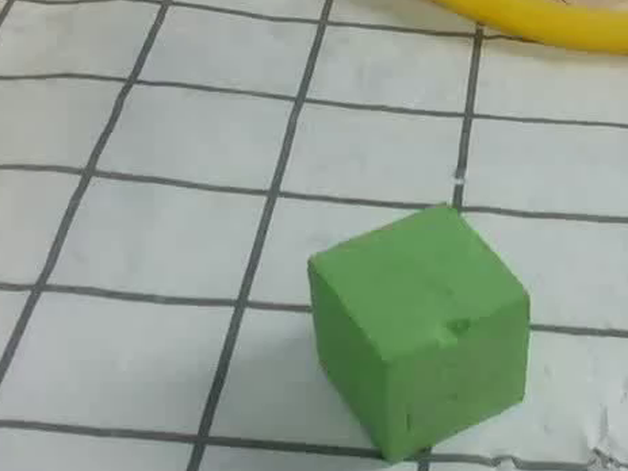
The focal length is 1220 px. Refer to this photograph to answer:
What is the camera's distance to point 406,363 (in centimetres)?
23.6

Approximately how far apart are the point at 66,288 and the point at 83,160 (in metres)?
0.048

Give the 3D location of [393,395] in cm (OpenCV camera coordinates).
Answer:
(1.6, 3.2, 24.1)

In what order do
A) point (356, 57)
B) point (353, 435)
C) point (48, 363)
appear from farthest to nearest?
point (356, 57), point (48, 363), point (353, 435)

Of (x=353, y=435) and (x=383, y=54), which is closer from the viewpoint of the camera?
(x=353, y=435)

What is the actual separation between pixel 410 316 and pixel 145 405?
6.8 centimetres

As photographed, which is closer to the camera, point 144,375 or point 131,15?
point 144,375

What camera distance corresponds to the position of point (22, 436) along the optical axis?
27.0 cm

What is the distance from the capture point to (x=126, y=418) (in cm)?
27.2

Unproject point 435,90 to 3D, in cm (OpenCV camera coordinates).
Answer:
(3.5, -4.2, 35.3)

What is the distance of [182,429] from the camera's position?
0.881 ft

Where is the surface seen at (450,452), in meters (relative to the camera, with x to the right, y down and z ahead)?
(0.029, 0.046, 0.259)

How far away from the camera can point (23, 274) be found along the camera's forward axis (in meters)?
0.307

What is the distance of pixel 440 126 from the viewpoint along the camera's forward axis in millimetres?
341

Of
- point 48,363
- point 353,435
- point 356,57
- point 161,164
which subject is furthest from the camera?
point 356,57

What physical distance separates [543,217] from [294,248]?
64 mm

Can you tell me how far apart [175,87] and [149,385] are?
111 mm

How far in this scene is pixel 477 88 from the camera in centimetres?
35.3

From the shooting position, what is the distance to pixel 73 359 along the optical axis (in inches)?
11.26

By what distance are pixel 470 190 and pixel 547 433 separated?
0.268 feet

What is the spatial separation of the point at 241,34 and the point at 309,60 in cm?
2.5

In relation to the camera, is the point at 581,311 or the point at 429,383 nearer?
the point at 429,383

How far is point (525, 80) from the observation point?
0.355m
